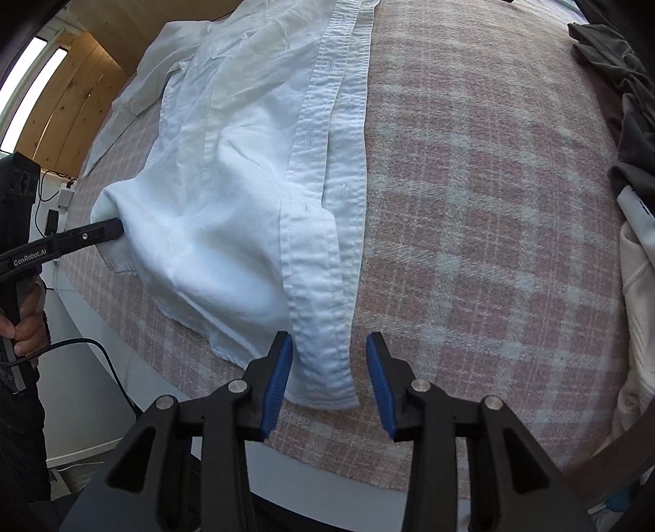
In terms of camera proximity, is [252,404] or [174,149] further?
[174,149]

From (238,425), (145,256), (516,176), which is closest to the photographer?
(238,425)

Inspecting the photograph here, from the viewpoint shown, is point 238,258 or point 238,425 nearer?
point 238,425

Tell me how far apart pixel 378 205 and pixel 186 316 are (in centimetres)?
14.1

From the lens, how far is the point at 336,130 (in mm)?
122

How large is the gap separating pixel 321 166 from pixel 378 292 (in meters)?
0.070

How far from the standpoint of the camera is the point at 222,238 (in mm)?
126

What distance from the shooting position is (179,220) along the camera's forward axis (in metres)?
0.146

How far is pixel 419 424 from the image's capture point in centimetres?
6.3

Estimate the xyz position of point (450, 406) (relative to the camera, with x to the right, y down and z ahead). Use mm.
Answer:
(39, 42, 64)

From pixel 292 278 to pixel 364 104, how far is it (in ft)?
0.355

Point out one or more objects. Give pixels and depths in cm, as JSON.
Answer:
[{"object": "button placket", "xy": [320, 172], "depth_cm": 12.2}]

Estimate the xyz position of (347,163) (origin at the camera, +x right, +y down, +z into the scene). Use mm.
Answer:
(10, -57, 122)

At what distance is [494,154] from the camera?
9.9cm

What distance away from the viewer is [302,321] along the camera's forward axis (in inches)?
4.18

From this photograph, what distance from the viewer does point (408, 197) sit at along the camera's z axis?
0.373ft

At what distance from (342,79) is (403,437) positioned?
183mm

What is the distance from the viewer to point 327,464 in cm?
11.7
